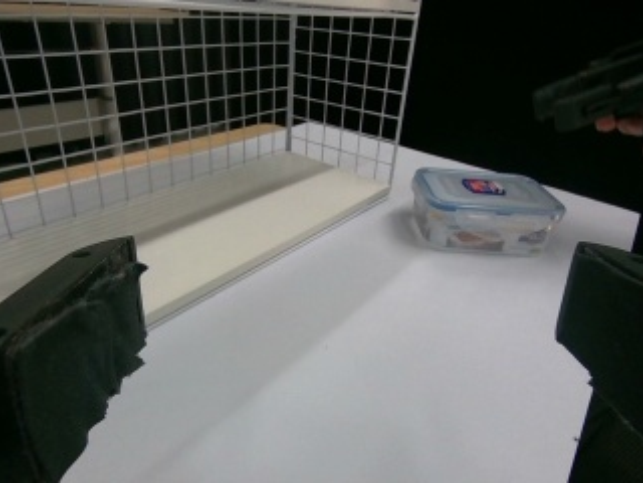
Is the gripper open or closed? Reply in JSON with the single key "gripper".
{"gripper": "open"}
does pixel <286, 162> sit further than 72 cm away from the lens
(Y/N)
N
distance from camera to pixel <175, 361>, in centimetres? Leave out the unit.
25.5
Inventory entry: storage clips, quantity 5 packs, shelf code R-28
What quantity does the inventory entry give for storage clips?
5 packs
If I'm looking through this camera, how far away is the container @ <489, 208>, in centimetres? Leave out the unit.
37.6
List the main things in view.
Lidded plastic box, white wire rack, white surface, gripper fingers, part of a hand, black object
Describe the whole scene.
A clear plastic box with a blue-edged lid sits on a white surface, next to a white wire rack with a pale shelf board. Two dark gripper fingers reach in from the left and right edges. The background is mostly dark, and part of a hand with a black object shows at the upper right.
